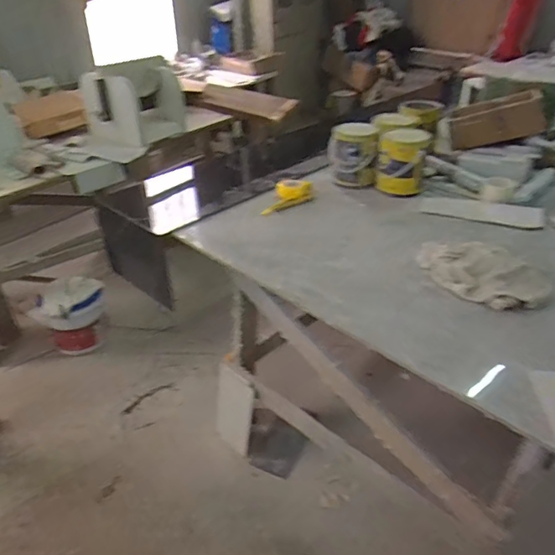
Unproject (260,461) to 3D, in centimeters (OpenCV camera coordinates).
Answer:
(-6.2, 66.1, 174.7)

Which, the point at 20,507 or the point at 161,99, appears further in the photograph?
the point at 161,99

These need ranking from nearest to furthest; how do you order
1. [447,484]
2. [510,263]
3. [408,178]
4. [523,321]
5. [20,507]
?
[523,321]
[510,263]
[447,484]
[408,178]
[20,507]

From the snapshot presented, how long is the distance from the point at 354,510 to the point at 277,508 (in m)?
0.26

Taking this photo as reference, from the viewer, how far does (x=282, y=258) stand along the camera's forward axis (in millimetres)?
1247

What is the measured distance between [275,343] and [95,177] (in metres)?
1.06

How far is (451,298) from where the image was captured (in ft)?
3.44

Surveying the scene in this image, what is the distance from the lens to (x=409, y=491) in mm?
1327

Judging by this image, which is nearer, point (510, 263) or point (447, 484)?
point (510, 263)

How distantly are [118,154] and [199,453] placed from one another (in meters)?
1.41

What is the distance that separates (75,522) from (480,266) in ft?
4.75

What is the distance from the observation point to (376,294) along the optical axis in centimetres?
105.8

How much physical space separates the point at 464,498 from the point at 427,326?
0.49 metres

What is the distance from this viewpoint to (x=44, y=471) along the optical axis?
172.0cm

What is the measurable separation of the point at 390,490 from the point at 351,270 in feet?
2.22

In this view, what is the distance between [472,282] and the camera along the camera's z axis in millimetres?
1069

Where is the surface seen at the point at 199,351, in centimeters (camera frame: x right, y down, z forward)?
(-36.5, 34.5, 226.3)

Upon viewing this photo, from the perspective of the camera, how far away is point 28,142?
229.0cm

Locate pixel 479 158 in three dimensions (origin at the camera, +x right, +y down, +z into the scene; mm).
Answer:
(678, -400, 1629)

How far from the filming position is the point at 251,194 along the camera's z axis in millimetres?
1530

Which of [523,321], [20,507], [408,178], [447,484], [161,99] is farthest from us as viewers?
[161,99]

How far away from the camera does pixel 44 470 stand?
1.72 meters

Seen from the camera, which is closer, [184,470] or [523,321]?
[523,321]
